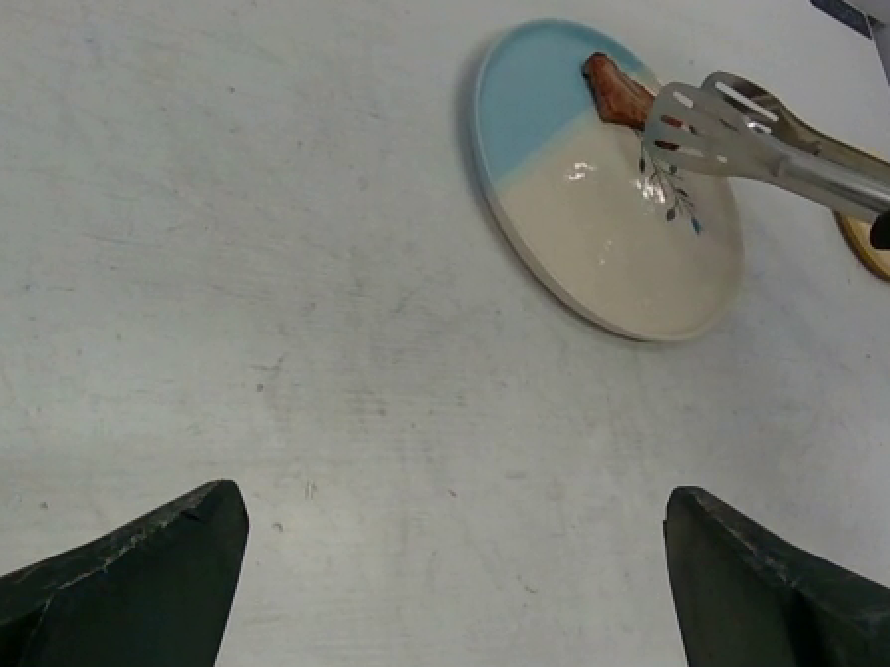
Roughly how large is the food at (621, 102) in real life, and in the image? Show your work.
True size ≈ 4.9 cm
Opposite edges: (583, 70), (644, 121)
Apparent size = √((644 − 583)² + (121 − 70)²) = 80 px
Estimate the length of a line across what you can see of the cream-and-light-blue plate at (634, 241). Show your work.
True size ≈ 20.3 cm
Opposite edges: (500, 41), (700, 330)
Apparent size = √((700 − 500)² + (330 − 41)²) = 351 px
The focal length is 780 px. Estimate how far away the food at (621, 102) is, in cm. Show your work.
Depth = focal length × true size ÷ apparent size = 780 × 4.9 ÷ 80 = 47.8 cm
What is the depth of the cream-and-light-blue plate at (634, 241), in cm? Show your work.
Depth = focal length × true size ÷ apparent size = 780 × 20.3 ÷ 351 = 45.1 cm
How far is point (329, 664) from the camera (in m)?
0.294
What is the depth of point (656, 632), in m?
0.389
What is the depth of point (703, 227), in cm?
50.1
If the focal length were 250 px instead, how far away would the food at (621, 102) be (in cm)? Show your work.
Depth = focal length × true size ÷ apparent size = 250 × 4.9 ÷ 80 = 15.3 cm
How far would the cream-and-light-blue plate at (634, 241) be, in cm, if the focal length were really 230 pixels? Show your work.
Depth = focal length × true size ÷ apparent size = 230 × 20.3 ÷ 351 = 13.3 cm
